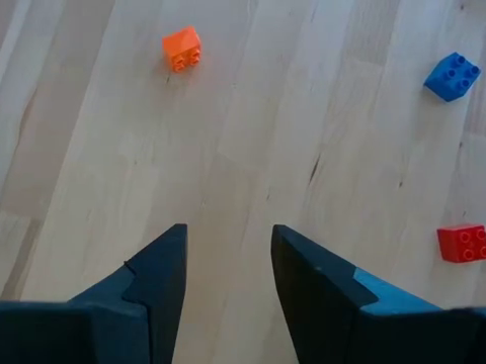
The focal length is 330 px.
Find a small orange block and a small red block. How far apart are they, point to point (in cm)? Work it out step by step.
Small orange block: at (181, 43), depth ~ 31.1 cm
Small red block: at (463, 238), depth ~ 30.8 cm
Gap across the image ~ 32.5 cm
Depth gap = 31.1 - 30.8 = 0.3 cm
Distance = sqrt(gap across the image**2 + depth gap**2) = sqrt(32.5**2 + 0.3**2) = 32.5 cm
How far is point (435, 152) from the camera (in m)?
0.33
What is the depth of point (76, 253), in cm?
31.3
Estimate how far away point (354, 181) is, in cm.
32.9
